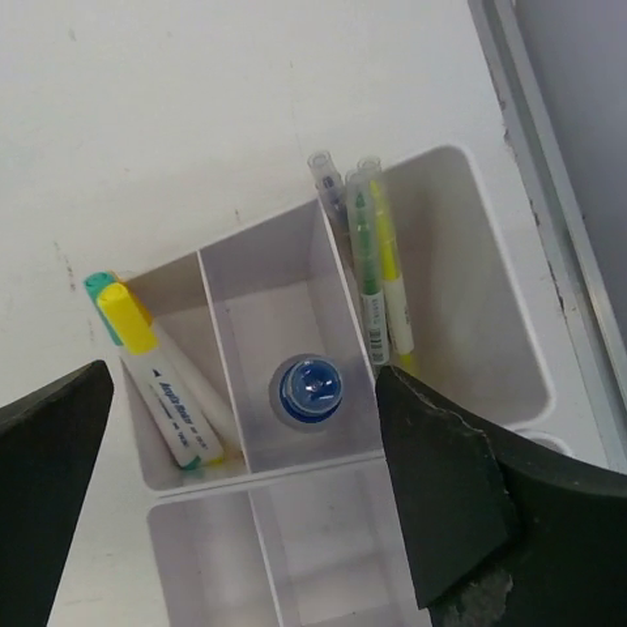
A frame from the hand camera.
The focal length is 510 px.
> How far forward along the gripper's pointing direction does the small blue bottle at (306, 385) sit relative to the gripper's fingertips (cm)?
1
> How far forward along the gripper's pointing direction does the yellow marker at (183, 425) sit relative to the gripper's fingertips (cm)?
3
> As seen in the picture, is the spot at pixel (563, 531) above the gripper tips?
no
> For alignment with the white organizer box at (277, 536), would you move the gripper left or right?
right
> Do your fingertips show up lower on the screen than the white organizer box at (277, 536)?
no
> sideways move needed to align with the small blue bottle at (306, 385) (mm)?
right 20
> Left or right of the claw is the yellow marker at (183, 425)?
left
